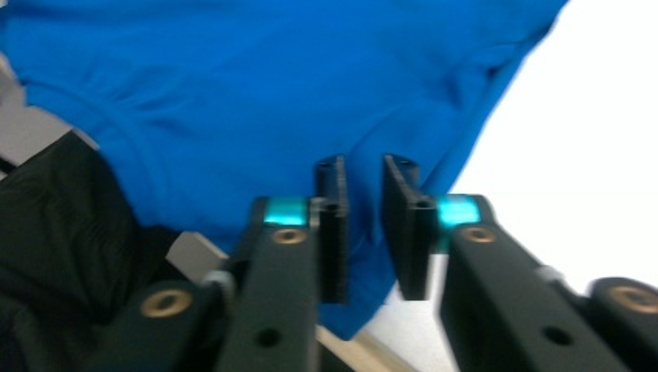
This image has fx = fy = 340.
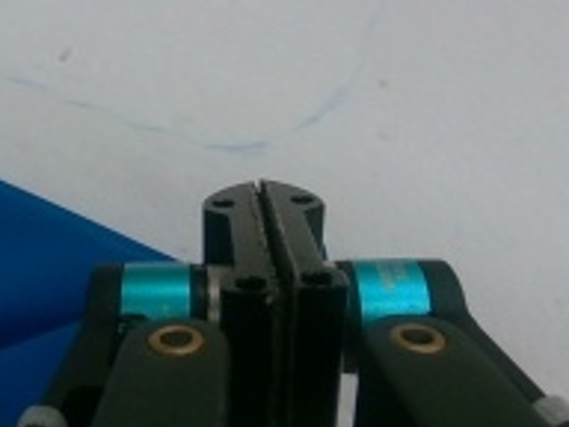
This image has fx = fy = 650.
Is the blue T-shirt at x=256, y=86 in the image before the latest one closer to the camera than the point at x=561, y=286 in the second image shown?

No

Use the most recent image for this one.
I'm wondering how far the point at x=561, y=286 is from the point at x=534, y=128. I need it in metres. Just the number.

0.042

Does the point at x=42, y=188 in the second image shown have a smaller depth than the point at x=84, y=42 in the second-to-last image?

Yes

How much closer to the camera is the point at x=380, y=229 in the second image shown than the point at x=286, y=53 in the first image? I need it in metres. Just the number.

0.042

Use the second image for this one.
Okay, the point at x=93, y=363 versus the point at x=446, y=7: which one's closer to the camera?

point at x=93, y=363

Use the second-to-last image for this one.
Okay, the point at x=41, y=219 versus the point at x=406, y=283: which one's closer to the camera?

point at x=406, y=283

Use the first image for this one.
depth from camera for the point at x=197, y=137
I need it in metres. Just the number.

0.184

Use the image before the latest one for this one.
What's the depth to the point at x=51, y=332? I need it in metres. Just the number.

0.288

